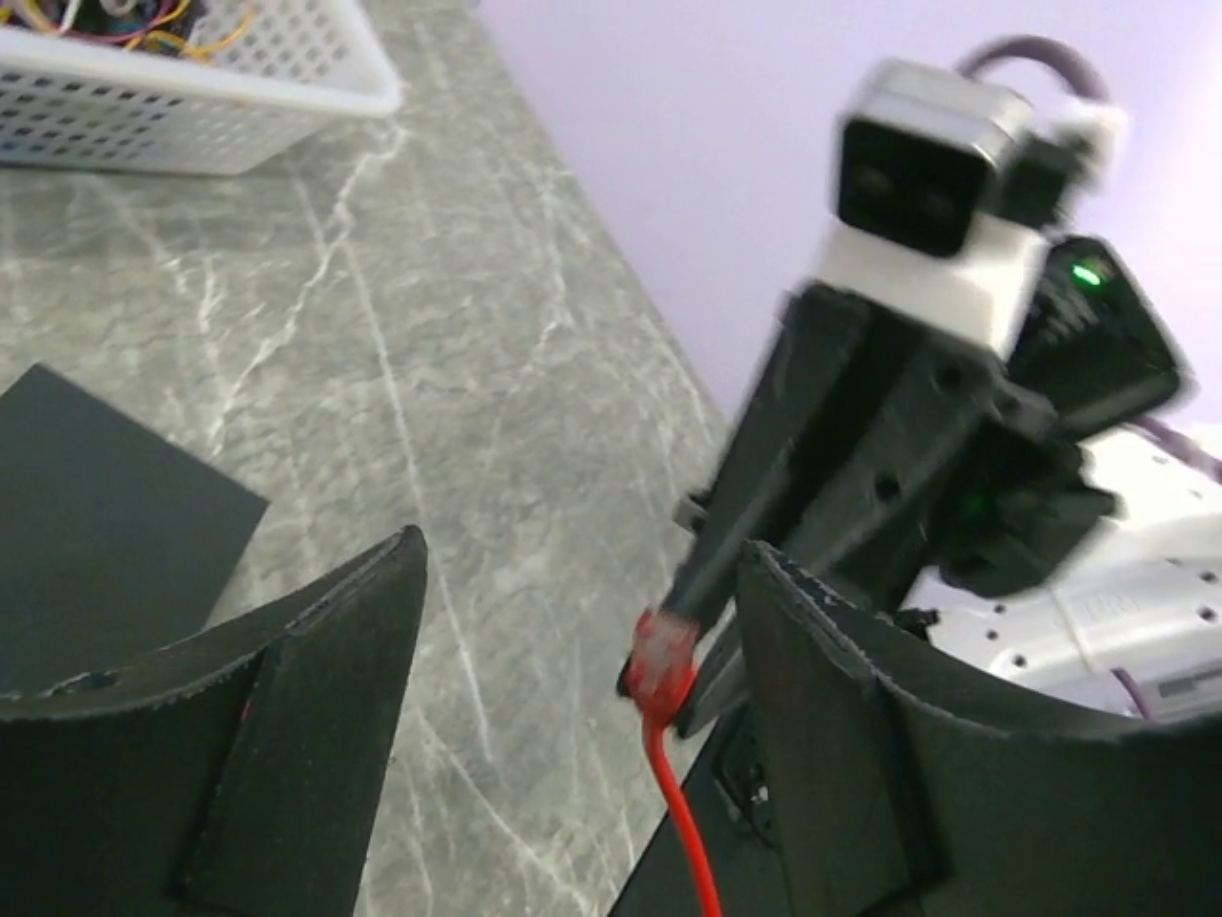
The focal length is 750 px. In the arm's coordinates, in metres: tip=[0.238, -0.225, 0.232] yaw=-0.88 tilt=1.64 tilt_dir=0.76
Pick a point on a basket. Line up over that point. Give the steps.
Basket: pixel (83, 106)
Where the gripper would land: (147, 817)
Offset right in the picture ≈ -0.150 m
Offset up in the picture ≈ 0.210 m
Picture right, in the arm's axes = (cos(yaw), sin(yaw)) = (cos(-0.88), sin(-0.88)) = (0.637, -0.771)
Picture up, in the arm's axes = (-sin(yaw), cos(yaw)) = (0.771, 0.637)
Move = offset right × picture right + offset up × picture up = -0.150 × (0.637, -0.771) + 0.210 × (0.771, 0.637) = (0.066, 0.249) m
Goal = tip + move = (0.238, -0.225) + (0.066, 0.249) = (0.304, 0.024) m
Distance to move = √(0.066² + 0.249²) = 0.258 m
Lined up before the move (within 0.02 m)? 0.258 ≥ 0.02, so no
